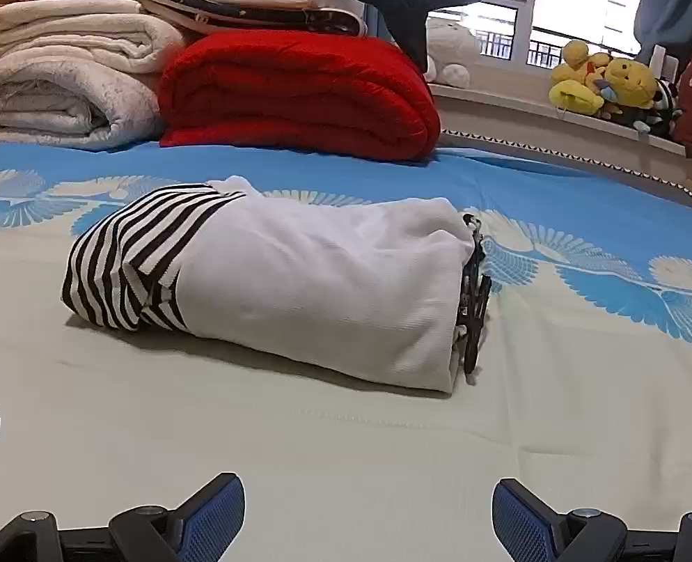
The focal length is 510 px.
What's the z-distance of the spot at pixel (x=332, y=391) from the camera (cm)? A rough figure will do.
33
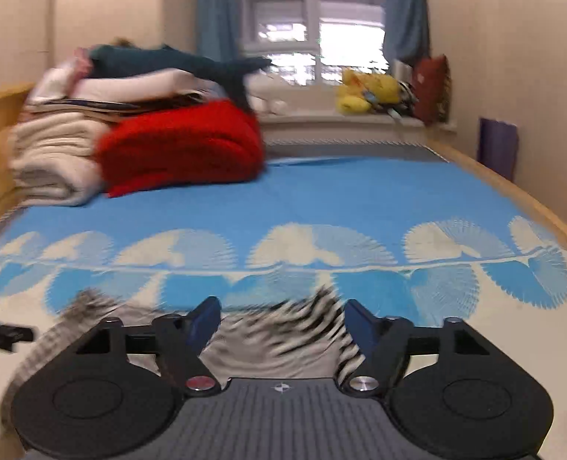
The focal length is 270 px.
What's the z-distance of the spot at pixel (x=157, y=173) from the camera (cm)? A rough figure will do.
84
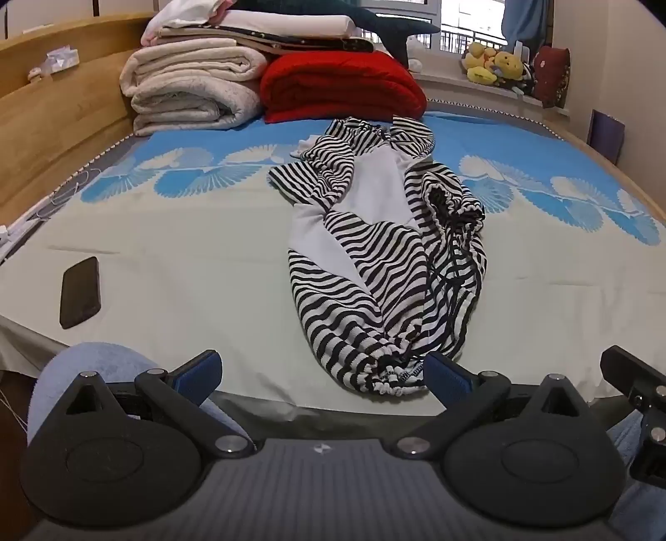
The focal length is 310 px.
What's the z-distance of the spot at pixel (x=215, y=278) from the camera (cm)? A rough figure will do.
42
